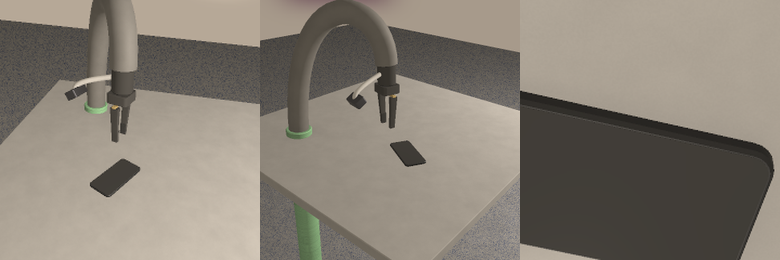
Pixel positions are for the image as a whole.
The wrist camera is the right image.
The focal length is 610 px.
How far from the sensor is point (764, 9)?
0.641 ft

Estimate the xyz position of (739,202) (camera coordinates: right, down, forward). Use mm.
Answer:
(34, 27, 230)

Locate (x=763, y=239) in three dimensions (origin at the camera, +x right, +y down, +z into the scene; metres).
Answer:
(0.047, 0.045, 0.250)

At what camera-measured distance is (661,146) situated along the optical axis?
0.718ft

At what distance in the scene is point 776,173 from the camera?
9.08 inches

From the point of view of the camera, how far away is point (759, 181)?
0.223 meters

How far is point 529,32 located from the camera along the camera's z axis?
209mm

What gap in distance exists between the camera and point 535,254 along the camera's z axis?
26.7 cm

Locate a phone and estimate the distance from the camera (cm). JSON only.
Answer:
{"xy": [565, 174], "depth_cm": 23.0}

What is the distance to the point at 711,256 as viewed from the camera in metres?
0.246

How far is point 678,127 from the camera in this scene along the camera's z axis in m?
0.221
